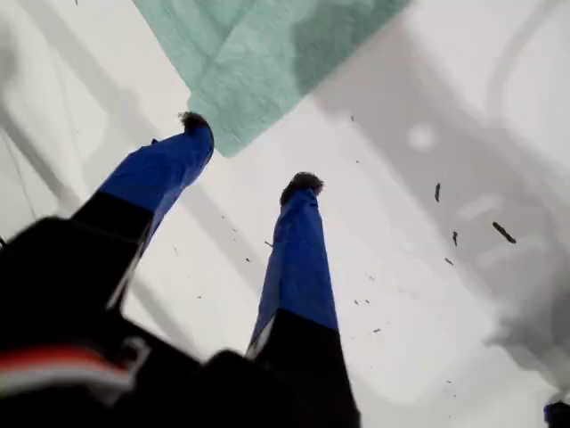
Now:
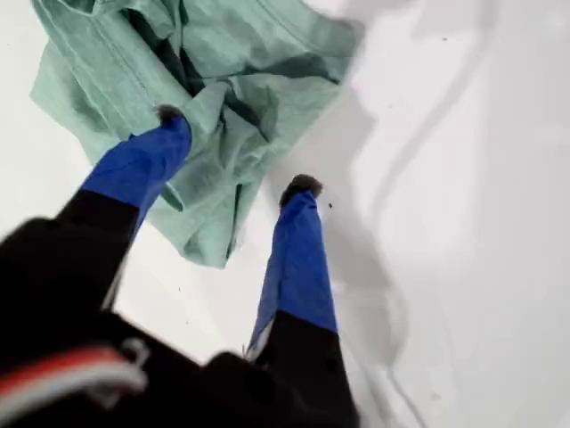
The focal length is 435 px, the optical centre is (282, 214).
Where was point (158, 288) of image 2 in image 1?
[325, 124]
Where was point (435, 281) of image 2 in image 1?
out of view
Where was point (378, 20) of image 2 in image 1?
out of view
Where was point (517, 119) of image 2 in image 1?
out of view
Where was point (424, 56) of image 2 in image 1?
out of view
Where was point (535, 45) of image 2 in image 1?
out of view
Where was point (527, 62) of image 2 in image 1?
out of view
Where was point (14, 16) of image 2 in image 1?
out of view
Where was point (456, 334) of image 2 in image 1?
out of view
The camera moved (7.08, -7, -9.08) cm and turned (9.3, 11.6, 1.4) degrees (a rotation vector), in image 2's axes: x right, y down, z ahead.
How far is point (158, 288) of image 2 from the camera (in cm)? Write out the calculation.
Match in image 1: (325, 124)
Lens distortion: small
With the camera's turn undone = (325, 124) rotated by (-9.3, -11.6, -1.4) degrees = (235, 196)
Disparity in y = 196 - 288 = -92 px
Pixels from centre = 196 - 214 = -18 px
Depth = (focal length * move down - pixels from centre * move ahead) / disparity = (435 * (-7) - (-18) * (-9.08)) / (-92) = (-3045 - 163.44) / (-92) = -3208.44 / (-92) = 34.9 cm
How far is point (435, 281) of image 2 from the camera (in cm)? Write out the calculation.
Match in image 1: out of view, so can't triangulate
Estimated depth ~ 24.3 cm
